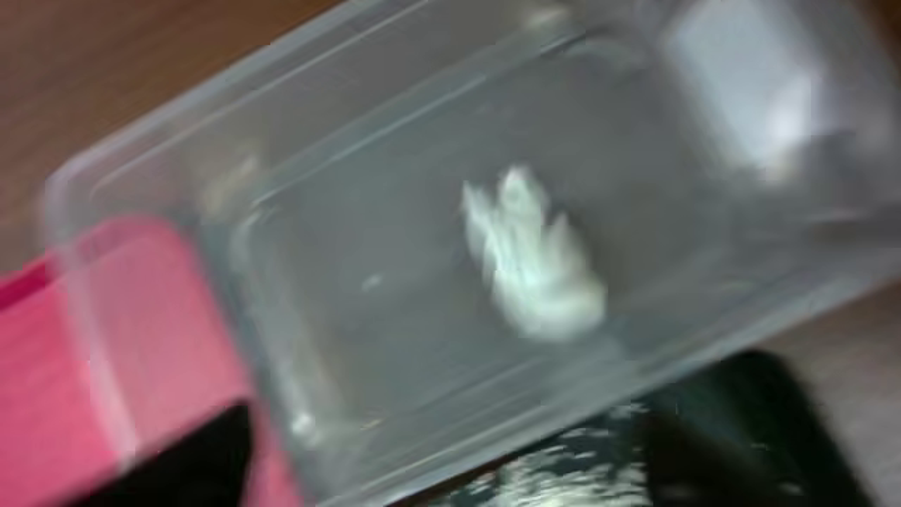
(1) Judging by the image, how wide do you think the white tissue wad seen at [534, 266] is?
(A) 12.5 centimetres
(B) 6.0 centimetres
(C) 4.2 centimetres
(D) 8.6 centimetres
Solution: (B) 6.0 centimetres
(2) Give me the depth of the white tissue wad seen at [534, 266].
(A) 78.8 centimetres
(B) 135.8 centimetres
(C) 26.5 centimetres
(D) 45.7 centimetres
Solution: (C) 26.5 centimetres
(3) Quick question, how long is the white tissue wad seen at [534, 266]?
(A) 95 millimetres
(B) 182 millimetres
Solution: (A) 95 millimetres
